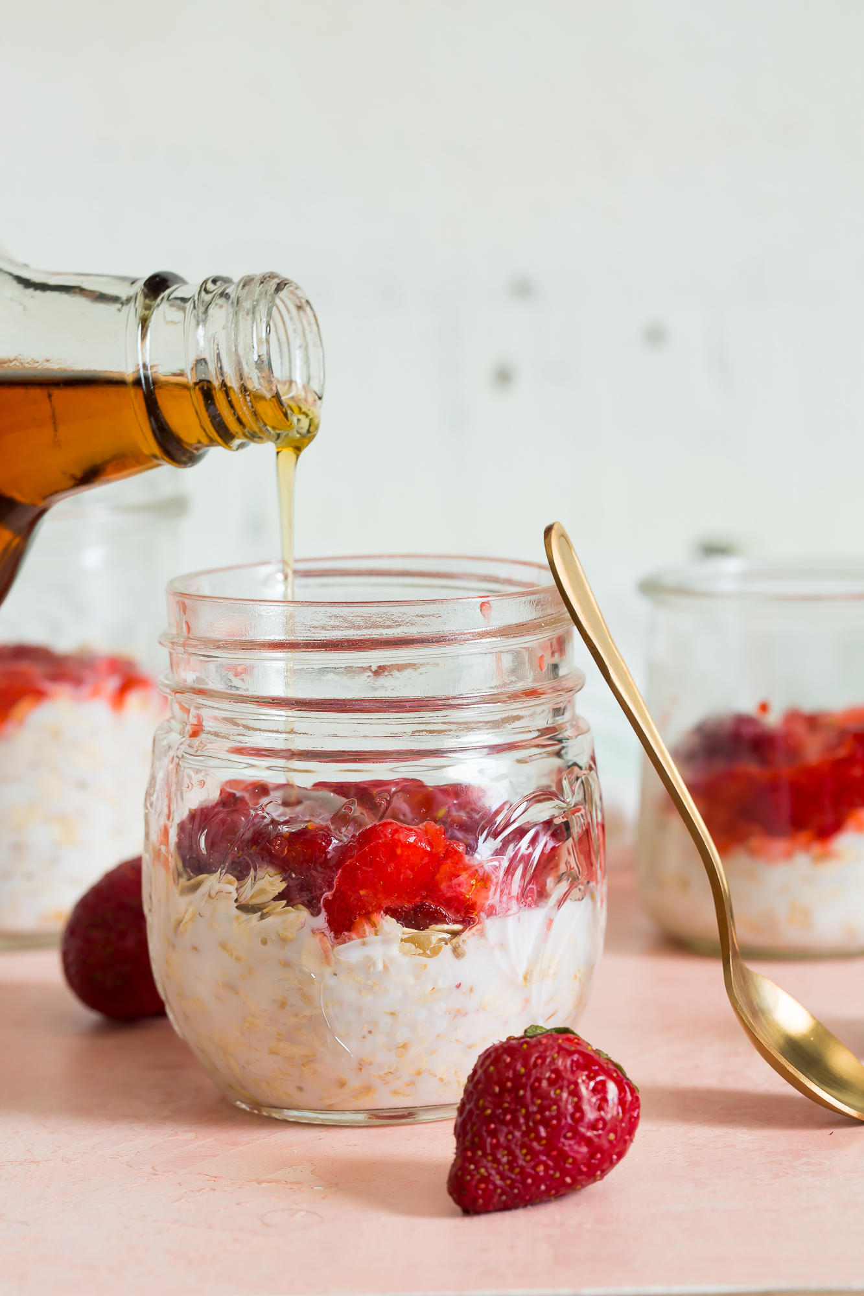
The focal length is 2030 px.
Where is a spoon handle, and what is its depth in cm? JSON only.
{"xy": [637, 717], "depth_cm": 37.0}
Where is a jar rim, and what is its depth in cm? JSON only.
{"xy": [363, 604], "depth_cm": 35.5}
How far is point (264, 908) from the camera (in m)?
0.353
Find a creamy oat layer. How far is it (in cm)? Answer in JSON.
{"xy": [357, 993], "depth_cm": 35.0}
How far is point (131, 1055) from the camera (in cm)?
40.7
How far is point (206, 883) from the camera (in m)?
0.361
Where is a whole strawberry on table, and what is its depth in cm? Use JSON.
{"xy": [540, 1121], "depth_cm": 32.5}
